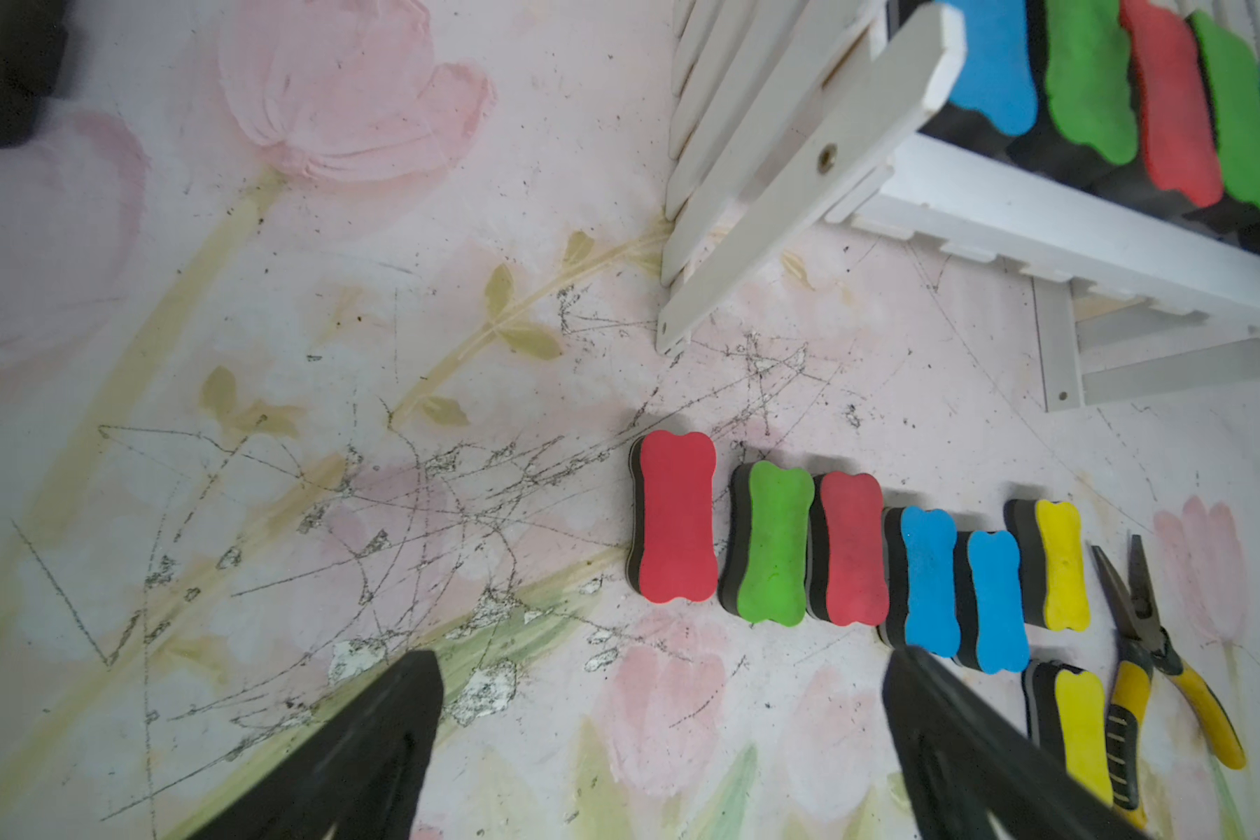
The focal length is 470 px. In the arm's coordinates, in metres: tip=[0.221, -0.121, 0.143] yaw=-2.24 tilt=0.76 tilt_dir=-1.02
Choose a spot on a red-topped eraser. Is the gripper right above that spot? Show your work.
Red-topped eraser: pixel (674, 564)
Going straight down, the gripper lands at: (575, 596)
Gap right in the picture: about 0.041 m
Gap up in the picture: about 0.013 m
Picture right, in the arm's axes = (cos(yaw), sin(yaw)) = (cos(-2.24), sin(-2.24)) = (-0.620, -0.784)
Picture up, in the arm's axes = (-sin(yaw), cos(yaw)) = (0.784, -0.620)
Move = gap right * picture right + gap up * picture up = 0.041 * (-0.620, -0.784) + 0.013 * (0.784, -0.620) = (-0.015, -0.040) m
Goal = tip + move = (0.221, -0.121) + (-0.015, -0.040) = (0.206, -0.161) m
Length of the move = sqrt((-0.015)^2 + (-0.040)^2) = 0.043 m
Lined up (within 0.02 m)? 0.043 >= 0.02, so no
